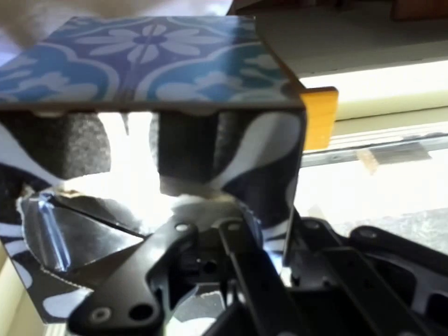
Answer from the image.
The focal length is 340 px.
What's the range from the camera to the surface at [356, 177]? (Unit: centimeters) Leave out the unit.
65.3
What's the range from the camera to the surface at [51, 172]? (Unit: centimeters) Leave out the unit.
11.1
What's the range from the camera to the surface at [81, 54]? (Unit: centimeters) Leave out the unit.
13.8
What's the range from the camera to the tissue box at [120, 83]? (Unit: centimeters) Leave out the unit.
11.2
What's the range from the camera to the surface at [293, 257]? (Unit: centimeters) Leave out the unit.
13.0
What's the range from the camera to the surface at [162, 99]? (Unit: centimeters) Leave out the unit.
10.2
